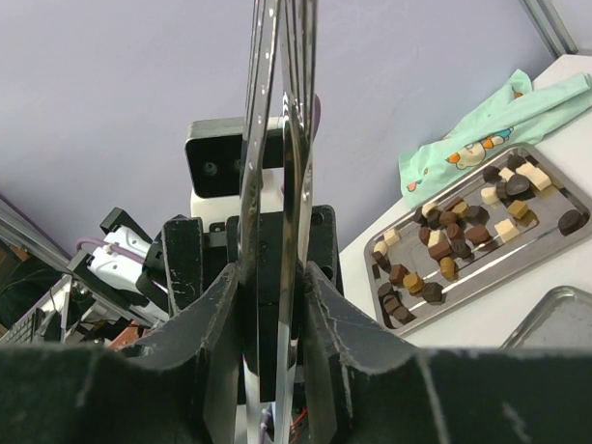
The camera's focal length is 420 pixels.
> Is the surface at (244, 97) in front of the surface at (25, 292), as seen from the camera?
yes
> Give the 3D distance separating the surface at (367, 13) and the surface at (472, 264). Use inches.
around 19.1 inches
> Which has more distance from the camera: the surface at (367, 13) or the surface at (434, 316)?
the surface at (367, 13)
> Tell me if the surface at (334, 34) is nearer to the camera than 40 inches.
yes
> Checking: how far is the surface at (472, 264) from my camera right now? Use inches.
around 25.6 inches
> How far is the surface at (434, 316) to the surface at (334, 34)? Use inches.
around 20.7 inches
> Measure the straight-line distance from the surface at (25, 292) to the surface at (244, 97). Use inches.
around 28.4 inches
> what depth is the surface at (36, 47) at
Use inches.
around 27.3 inches
